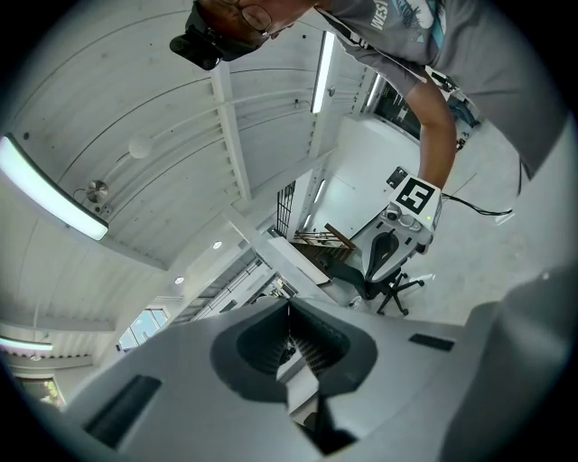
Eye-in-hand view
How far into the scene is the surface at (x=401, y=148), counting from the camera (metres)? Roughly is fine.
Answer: roughly 2.61 m
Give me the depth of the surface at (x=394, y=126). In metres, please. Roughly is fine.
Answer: roughly 3.44 m
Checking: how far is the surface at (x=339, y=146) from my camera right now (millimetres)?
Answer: roughly 3915 mm
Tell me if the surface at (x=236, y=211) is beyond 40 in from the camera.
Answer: yes
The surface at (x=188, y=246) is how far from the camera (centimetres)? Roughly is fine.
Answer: roughly 219 cm
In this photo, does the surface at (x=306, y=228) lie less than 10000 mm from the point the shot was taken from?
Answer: yes
